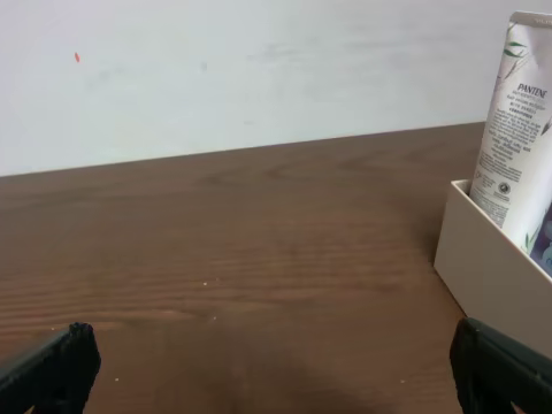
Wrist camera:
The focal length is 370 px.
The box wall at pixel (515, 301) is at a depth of 9.1 in.
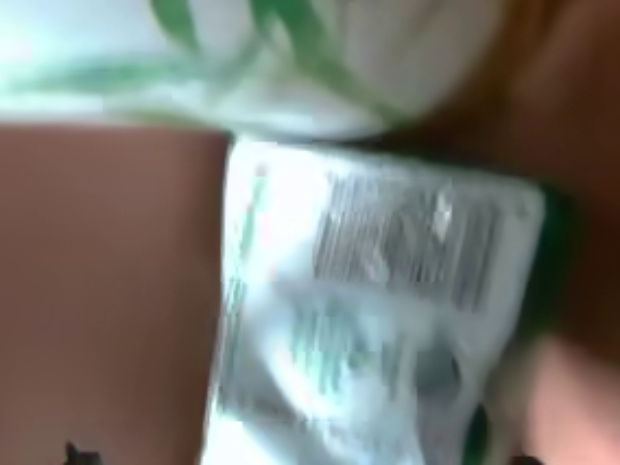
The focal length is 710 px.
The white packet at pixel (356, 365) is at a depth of 4.4 in.
